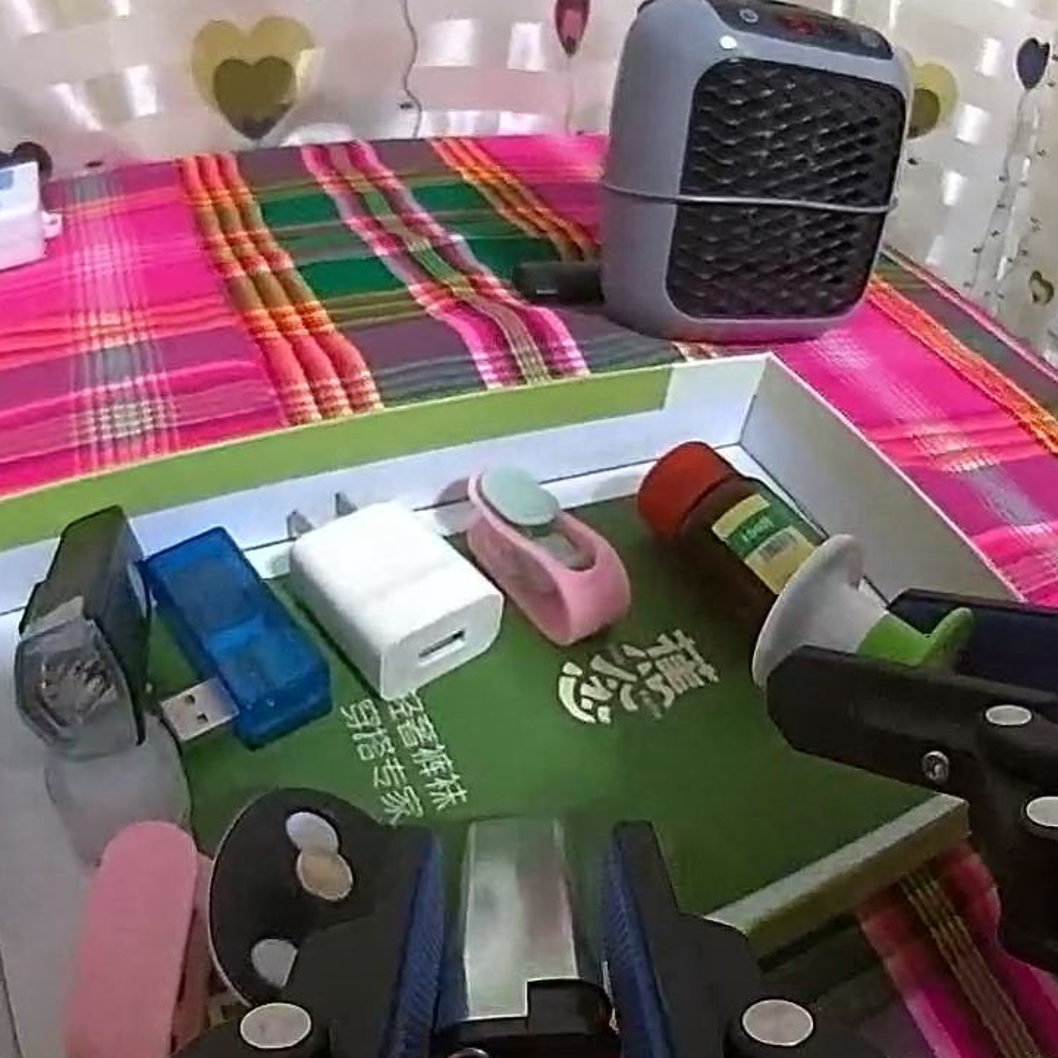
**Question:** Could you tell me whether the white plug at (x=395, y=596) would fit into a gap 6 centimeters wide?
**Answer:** Yes.

